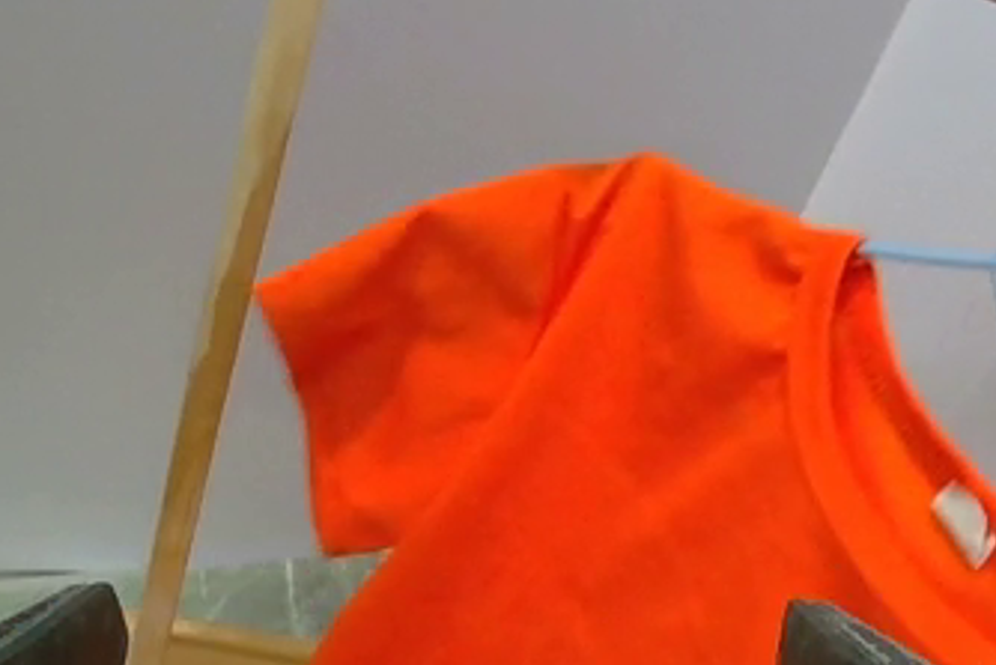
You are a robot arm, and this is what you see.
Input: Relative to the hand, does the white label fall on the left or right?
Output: right
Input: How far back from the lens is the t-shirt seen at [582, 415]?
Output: 42.8 cm
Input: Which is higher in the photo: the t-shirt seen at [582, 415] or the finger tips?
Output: the t-shirt seen at [582, 415]
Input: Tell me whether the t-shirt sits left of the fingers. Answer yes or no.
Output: no
